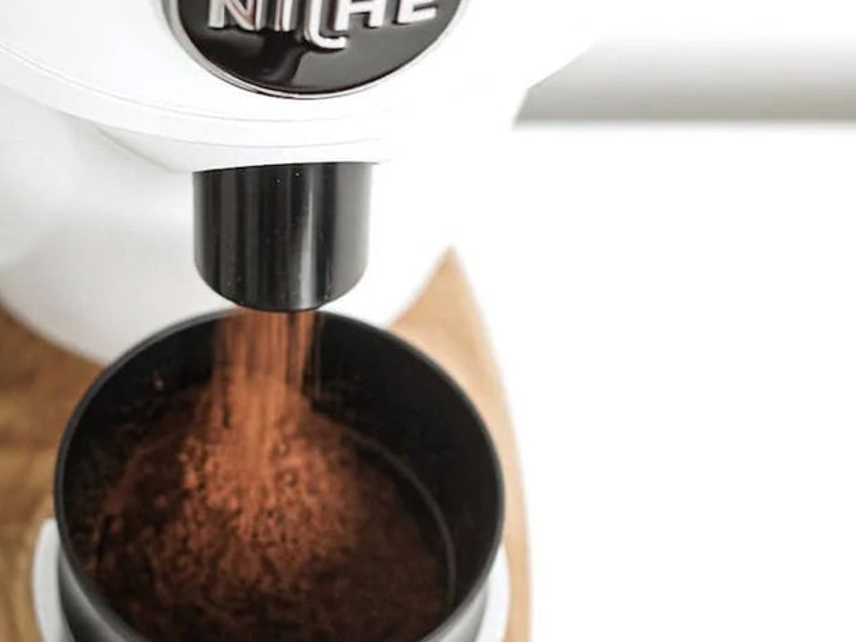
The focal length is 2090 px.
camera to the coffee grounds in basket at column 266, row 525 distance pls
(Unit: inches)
The depth is 12.8 inches.

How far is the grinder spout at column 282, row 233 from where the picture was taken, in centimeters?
About 26.2 centimeters from the camera.

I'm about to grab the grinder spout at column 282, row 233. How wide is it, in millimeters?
Close to 22 millimeters.

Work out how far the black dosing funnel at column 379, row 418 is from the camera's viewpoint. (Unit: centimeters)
Estimated at 33.6 centimeters.

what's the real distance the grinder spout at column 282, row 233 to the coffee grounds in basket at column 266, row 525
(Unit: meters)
The distance is about 0.074 meters.

